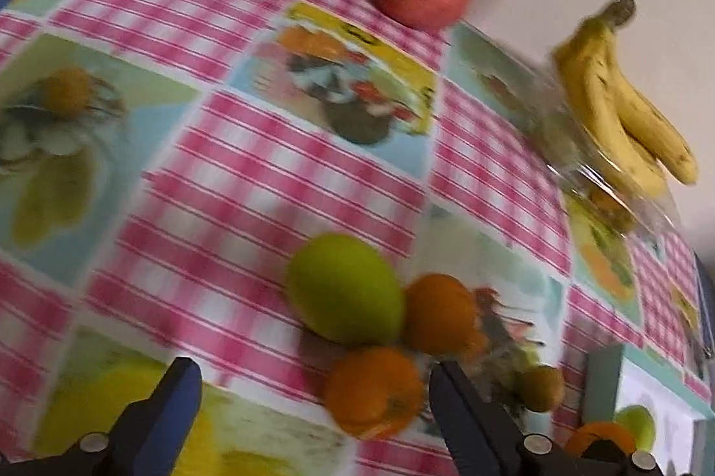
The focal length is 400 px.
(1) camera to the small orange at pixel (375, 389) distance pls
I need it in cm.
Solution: 13 centimetres
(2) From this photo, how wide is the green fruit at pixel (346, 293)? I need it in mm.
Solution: 43 millimetres
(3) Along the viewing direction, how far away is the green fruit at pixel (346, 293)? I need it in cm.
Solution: 14 centimetres
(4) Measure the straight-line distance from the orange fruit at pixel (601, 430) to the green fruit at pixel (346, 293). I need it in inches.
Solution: 5 inches
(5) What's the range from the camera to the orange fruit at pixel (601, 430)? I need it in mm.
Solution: 122 millimetres
